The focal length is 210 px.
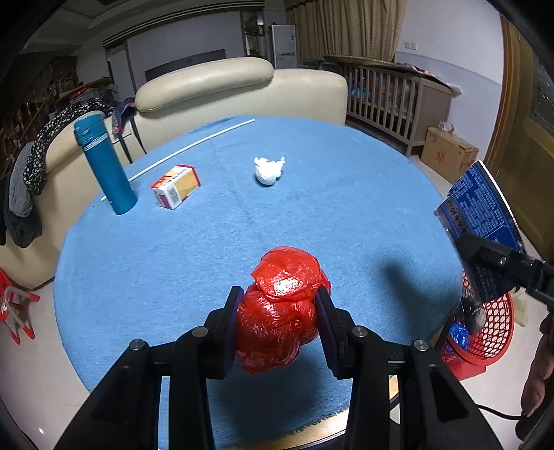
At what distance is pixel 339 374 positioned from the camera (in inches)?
2.50

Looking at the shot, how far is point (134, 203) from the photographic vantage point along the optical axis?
386 millimetres

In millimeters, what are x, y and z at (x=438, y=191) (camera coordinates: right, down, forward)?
(351, -97, 354)

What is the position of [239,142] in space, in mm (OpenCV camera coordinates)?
(-104, -261, 544)

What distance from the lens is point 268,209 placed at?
1.102 ft

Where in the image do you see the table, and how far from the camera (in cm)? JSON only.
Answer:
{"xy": [346, 208], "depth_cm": 32.5}

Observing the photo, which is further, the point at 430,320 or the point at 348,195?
the point at 348,195

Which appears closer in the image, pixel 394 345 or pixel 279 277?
pixel 394 345

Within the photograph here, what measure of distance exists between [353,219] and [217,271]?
20.9cm

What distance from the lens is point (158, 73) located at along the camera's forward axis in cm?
278.2

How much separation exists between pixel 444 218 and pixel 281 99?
796mm

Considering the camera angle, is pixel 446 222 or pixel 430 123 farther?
pixel 430 123

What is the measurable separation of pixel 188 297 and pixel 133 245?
163 millimetres

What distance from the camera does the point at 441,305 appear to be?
0.196 meters

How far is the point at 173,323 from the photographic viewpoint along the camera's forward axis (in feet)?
0.694

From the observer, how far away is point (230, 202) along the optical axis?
0.356m

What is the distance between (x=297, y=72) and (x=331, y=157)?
1.818ft

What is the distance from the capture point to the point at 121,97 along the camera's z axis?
2730 millimetres
